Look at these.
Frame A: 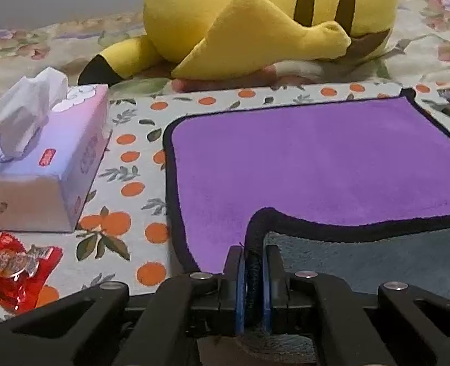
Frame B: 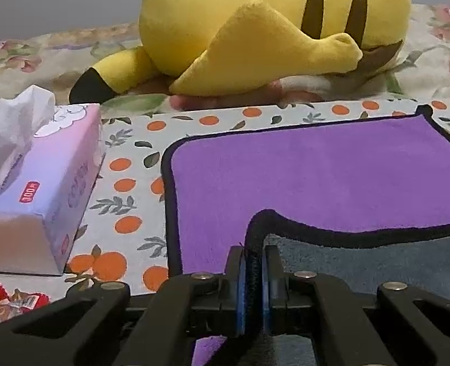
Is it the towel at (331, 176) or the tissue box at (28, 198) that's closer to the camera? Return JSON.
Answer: {"result": "tissue box"}
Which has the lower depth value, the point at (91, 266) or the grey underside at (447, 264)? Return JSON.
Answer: {"result": "grey underside at (447, 264)"}
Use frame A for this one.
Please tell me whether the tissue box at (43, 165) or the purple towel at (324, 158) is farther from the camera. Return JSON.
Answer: {"result": "purple towel"}
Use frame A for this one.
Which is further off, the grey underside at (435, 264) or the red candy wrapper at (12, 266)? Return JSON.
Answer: {"result": "red candy wrapper"}
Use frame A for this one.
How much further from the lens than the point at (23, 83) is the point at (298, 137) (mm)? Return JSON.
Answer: {"result_mm": 128}
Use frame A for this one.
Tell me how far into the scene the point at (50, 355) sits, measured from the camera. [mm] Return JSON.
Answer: {"result_mm": 65}
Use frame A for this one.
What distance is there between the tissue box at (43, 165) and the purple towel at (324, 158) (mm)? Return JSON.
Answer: {"result_mm": 238}
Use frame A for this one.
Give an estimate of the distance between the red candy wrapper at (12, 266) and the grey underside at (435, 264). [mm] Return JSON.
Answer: {"result_mm": 266}
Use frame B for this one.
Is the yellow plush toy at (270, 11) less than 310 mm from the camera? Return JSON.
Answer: {"result": false}
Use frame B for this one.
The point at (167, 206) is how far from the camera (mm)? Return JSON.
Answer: {"result_mm": 314}
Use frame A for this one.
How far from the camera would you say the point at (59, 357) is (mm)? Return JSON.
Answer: {"result_mm": 65}
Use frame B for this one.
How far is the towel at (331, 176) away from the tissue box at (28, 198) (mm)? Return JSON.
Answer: {"result_mm": 237}
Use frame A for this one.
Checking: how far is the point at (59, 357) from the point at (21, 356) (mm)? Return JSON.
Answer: {"result_mm": 7}
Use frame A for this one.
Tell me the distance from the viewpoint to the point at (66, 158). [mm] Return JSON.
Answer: {"result_mm": 287}
